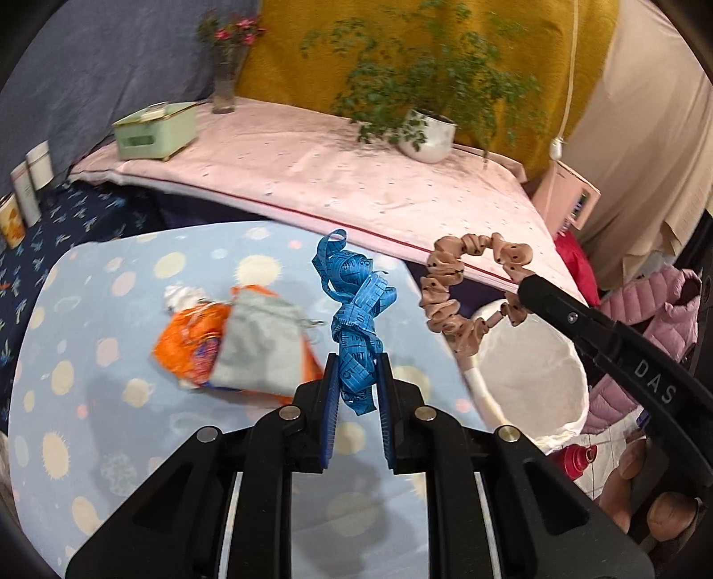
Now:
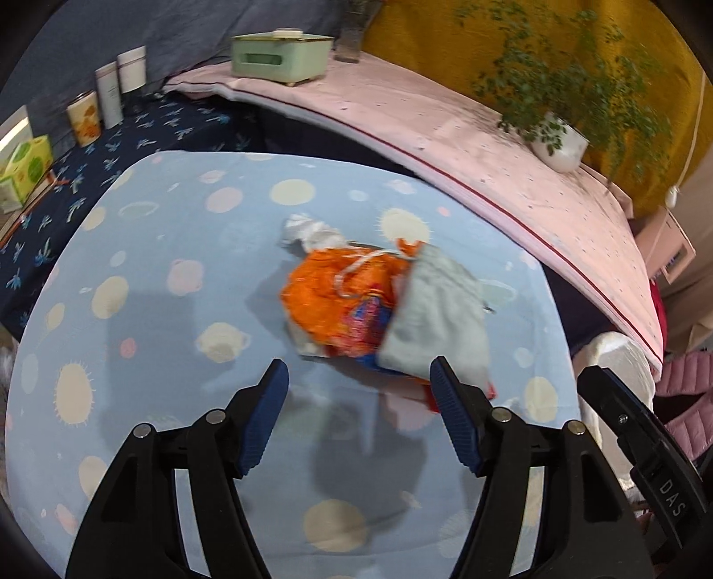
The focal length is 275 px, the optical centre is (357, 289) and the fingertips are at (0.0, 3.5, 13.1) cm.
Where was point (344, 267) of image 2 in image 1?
[187, 322]
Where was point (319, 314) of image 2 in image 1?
[179, 358]
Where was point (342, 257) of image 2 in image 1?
[187, 316]
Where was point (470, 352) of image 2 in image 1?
[279, 364]
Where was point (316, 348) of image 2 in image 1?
[187, 383]
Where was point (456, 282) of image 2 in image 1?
[269, 312]
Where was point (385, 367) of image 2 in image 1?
[218, 386]
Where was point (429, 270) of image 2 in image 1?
[244, 309]
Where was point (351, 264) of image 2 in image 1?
[190, 319]
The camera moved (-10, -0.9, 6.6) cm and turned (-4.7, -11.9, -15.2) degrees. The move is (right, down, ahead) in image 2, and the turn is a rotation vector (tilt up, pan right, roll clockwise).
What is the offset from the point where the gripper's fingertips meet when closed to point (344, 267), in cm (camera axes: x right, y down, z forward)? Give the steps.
In image 1: (187, 322)
Lens distortion: too large to triangulate
Depth ~ 18.1 cm
Right of the camera = (x - centre x) * depth / focal length = (344 - 357) * 18.1 / 275 = -0.9 cm
Down from the camera = (y - centre y) * depth / focal length = (267 - 289) * 18.1 / 275 = -1.4 cm
From the fingertips = (right, down, depth) - fingertips = (-0.9, -1.4, 18.1) - (0.0, 3.5, 13.1) = (-0.9, -4.9, 5.0) cm
Between the fingers? no
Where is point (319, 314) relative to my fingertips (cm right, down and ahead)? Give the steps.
In image 1: (179, 358)
Lens distortion: too large to triangulate
Depth ~ 16.8 cm
Right of the camera = (x - centre x) * depth / focal length = (319 - 357) * 16.8 / 275 = -2.3 cm
Down from the camera = (y - centre y) * depth / focal length = (314 - 289) * 16.8 / 275 = 1.5 cm
From the fingertips = (right, down, depth) - fingertips = (-2.3, 1.5, 16.8) - (0.0, 3.5, 13.1) = (-2.3, -2.0, 3.7) cm
Between the fingers? no
